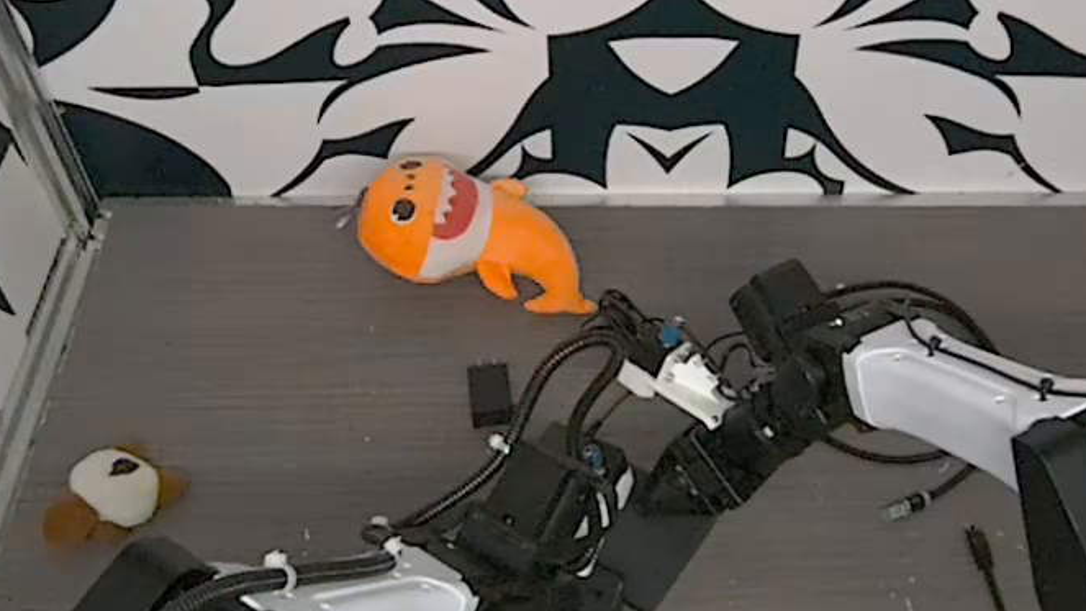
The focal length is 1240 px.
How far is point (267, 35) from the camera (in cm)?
114.9
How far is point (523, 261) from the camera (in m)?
1.148
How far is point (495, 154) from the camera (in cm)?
124.4
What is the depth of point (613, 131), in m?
1.235
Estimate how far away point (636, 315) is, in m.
1.145
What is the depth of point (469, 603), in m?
0.673
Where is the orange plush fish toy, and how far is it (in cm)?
(428, 220), 110.6 cm
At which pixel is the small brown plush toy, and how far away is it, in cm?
(115, 488), 99.7 cm
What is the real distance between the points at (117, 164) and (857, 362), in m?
0.833
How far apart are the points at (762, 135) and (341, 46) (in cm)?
41.7
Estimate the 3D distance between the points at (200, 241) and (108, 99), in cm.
16.1
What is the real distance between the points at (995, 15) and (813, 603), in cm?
56.4
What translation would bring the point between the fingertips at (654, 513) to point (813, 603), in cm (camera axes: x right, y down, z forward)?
12.3, 6.5, -3.6
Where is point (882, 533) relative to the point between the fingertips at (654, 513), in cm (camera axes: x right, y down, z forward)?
18.5, 1.6, 0.2
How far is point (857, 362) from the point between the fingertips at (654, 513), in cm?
28.8
